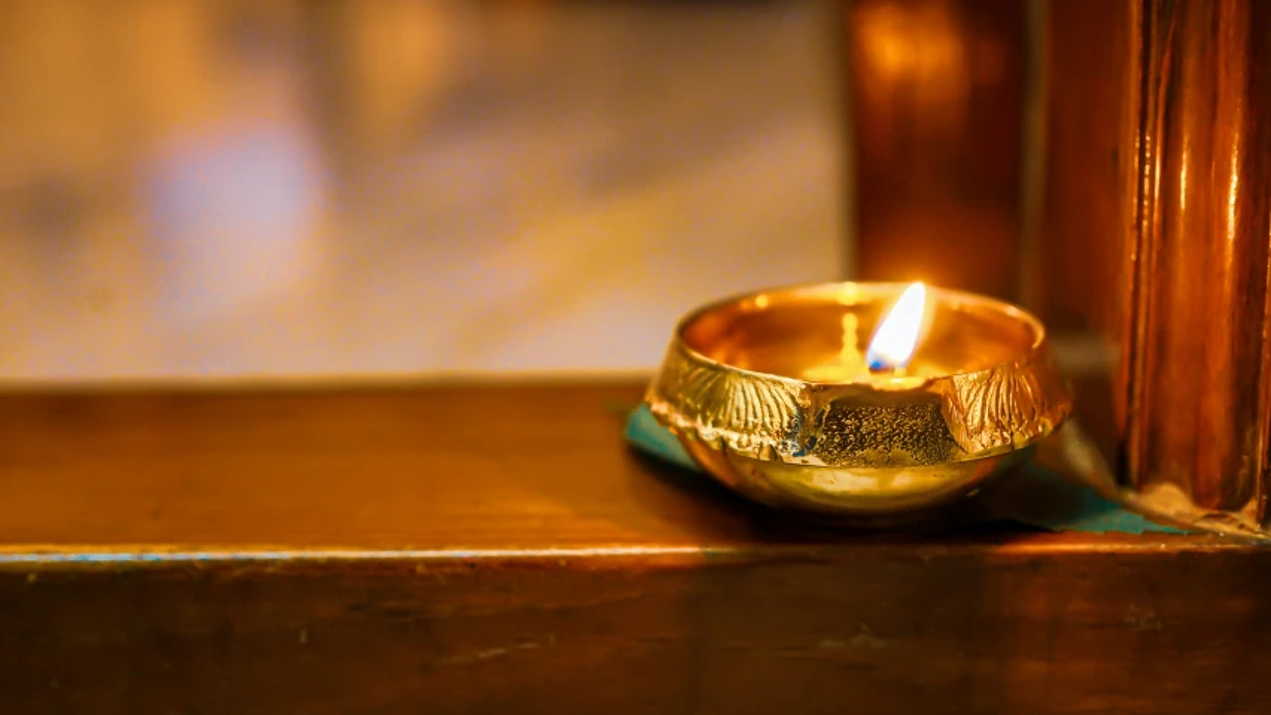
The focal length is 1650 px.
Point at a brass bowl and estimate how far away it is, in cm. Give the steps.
Pixel: (854, 417)
Endpoints: (645, 396), (1069, 402)
Apparent size = √((1069 − 645)² + (402 − 396)²) = 424 px
Actual size ≈ 7.0 cm
Depth = focal length × actual size / apparent size = 1650 × 7.0 / 424 = 27.2 cm
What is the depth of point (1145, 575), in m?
0.28
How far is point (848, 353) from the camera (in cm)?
32.6
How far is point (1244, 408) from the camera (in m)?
0.28
